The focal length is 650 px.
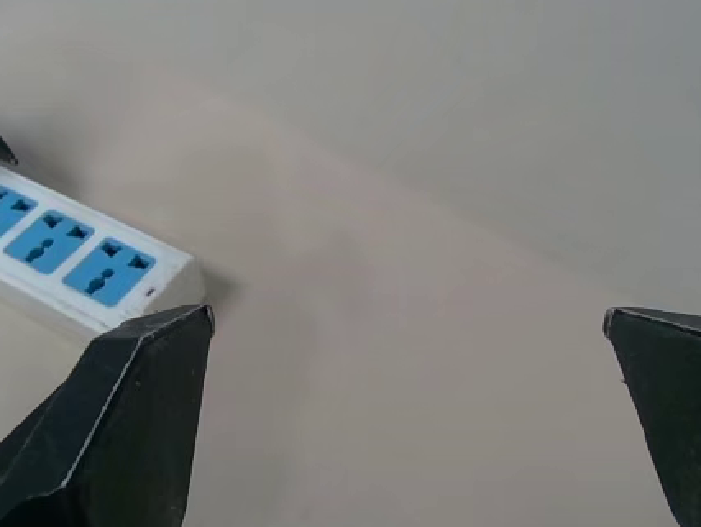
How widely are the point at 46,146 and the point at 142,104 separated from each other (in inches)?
2.70

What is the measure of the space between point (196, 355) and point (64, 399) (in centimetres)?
2.8

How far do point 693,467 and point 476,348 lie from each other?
0.815 ft

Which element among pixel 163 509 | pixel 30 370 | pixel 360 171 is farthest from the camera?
pixel 360 171

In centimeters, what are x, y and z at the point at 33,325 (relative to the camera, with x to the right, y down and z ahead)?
(-16.3, 3.2, 33.5)

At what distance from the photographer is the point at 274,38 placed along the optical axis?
497 mm

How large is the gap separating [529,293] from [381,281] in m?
0.080

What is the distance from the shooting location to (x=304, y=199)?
0.392 m

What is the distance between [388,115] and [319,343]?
0.185 meters

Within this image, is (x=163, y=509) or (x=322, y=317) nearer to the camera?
(x=163, y=509)

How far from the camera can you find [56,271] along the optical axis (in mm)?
316

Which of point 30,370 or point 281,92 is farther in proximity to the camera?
point 281,92

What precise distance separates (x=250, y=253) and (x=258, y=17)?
24.3 centimetres

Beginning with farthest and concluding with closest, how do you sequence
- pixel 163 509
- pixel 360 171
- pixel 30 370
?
pixel 360 171, pixel 30 370, pixel 163 509

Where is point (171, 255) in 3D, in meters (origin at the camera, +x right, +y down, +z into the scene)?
(-0.088, -0.004, 0.322)

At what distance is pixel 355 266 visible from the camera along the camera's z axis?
0.361m

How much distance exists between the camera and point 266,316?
0.340 m

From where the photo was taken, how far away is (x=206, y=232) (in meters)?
0.375

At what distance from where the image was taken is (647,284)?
13.91 inches

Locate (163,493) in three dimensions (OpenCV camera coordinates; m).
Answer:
(-0.022, 0.027, 0.077)

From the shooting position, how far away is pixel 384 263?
1.191 ft

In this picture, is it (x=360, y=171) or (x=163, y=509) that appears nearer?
(x=163, y=509)

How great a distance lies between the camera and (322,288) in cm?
35.1
